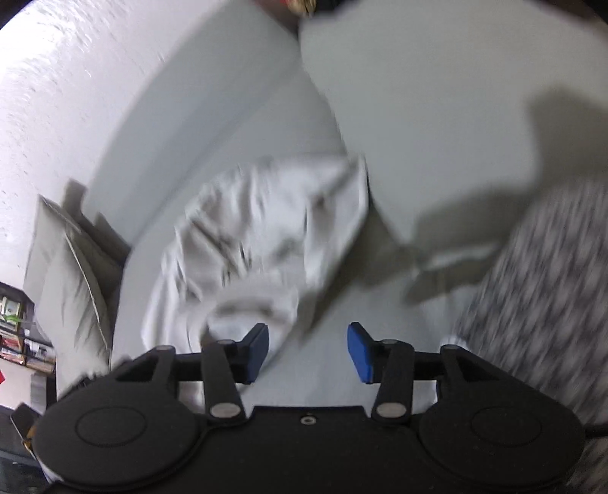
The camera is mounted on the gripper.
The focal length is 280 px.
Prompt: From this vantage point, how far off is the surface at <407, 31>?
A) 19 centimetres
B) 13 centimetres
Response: A)

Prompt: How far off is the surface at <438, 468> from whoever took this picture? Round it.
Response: 4 centimetres

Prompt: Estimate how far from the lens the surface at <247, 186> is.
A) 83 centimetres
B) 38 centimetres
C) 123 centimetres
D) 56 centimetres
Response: B)

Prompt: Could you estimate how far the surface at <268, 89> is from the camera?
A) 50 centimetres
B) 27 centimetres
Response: A)

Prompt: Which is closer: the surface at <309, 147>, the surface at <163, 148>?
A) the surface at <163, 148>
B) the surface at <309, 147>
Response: B)

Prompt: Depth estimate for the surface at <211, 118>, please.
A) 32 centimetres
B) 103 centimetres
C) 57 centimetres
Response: C)

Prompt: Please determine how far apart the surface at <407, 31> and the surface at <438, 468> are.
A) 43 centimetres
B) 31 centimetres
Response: B)

